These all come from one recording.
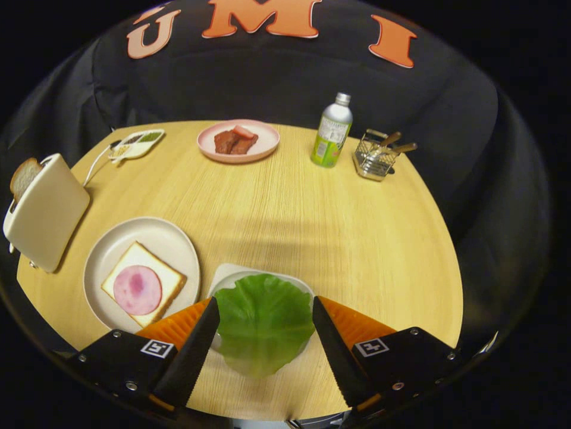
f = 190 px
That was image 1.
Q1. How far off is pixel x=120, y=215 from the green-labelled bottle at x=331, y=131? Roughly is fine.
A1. around 0.45 m

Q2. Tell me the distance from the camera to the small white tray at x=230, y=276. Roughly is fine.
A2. around 0.23 m

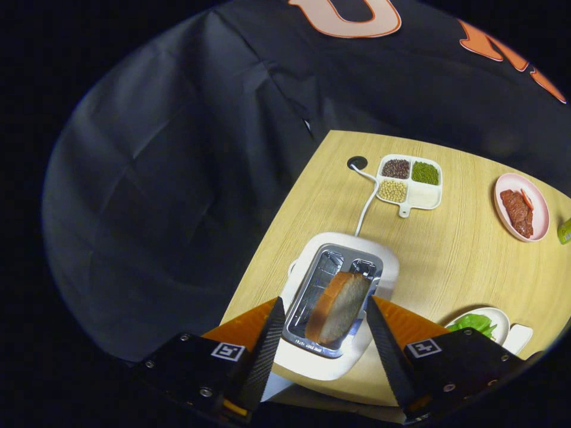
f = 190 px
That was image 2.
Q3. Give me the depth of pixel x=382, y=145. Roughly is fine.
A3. around 0.48 m

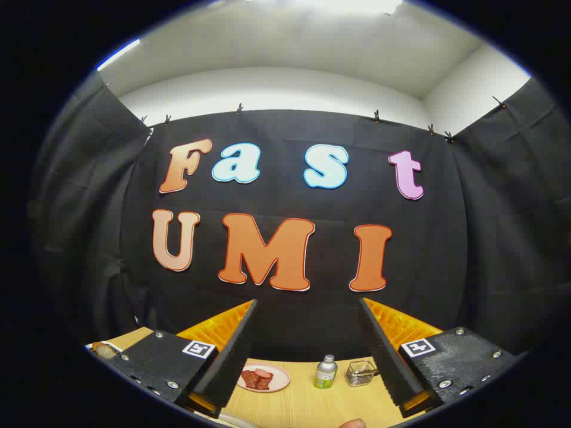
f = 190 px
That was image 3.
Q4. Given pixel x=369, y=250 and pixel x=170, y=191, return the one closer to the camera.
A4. pixel x=369, y=250

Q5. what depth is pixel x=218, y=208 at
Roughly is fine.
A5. around 0.81 m

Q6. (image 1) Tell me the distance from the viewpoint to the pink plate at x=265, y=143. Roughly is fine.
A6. around 0.45 m

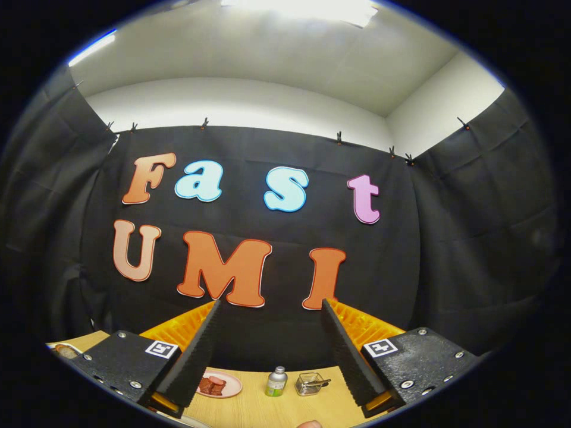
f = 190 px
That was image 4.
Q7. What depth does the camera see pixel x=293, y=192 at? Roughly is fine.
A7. around 0.87 m

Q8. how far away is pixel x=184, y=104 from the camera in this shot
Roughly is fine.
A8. around 1.43 m

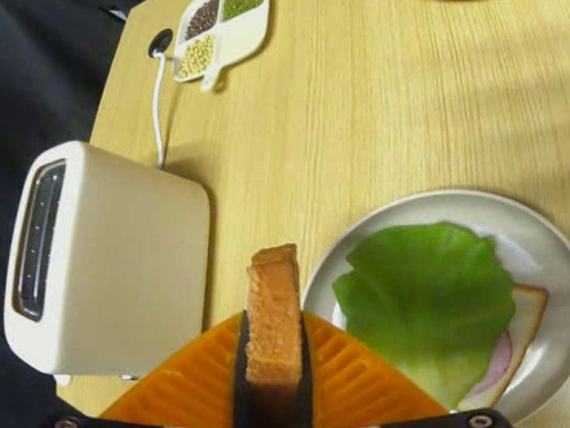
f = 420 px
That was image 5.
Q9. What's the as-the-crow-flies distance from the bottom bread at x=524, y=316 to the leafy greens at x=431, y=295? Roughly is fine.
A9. around 0.06 m

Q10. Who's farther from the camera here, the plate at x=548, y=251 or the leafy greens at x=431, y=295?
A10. the leafy greens

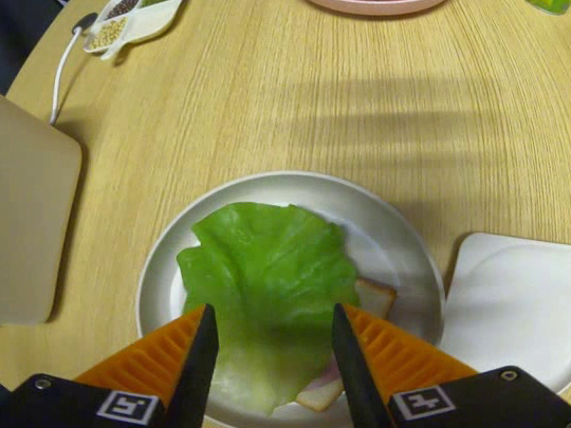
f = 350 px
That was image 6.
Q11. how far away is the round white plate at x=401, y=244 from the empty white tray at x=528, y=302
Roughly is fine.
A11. around 0.11 m

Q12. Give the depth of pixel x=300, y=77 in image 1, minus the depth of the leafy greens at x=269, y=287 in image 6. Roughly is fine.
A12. 0.23 m

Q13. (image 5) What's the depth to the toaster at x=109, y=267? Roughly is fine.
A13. around 0.31 m

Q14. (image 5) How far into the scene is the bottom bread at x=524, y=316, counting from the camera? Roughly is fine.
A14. around 0.23 m

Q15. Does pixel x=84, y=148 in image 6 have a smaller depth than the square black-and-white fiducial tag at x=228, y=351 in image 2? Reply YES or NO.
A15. NO

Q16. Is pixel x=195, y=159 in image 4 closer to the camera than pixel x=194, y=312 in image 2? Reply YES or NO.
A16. NO

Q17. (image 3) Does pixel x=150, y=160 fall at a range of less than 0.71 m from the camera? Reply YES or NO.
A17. NO

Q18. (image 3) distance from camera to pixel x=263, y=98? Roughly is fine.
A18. around 1.50 m

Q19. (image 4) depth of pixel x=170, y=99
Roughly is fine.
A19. around 1.41 m

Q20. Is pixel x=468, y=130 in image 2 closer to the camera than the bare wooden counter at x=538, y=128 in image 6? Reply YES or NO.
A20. NO

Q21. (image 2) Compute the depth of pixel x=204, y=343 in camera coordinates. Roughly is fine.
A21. around 0.07 m

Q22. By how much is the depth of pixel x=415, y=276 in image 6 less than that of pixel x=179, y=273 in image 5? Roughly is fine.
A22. 0.17 m

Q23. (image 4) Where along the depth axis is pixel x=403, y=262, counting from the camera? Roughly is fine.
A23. around 0.83 m

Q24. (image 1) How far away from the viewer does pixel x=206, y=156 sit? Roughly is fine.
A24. around 0.40 m

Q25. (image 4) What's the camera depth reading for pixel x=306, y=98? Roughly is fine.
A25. around 1.87 m

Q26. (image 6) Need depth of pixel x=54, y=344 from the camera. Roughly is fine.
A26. around 0.28 m

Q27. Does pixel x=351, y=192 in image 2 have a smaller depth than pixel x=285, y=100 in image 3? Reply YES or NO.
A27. YES

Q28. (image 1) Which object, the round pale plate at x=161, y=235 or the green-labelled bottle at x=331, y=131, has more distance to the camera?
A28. the green-labelled bottle

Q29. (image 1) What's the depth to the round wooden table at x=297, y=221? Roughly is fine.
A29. around 0.31 m

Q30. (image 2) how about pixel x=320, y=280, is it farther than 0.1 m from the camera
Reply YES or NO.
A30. YES

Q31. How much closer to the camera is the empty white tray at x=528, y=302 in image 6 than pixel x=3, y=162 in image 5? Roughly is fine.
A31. 0.62 m

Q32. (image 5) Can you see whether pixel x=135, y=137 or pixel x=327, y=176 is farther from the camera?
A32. pixel x=135, y=137

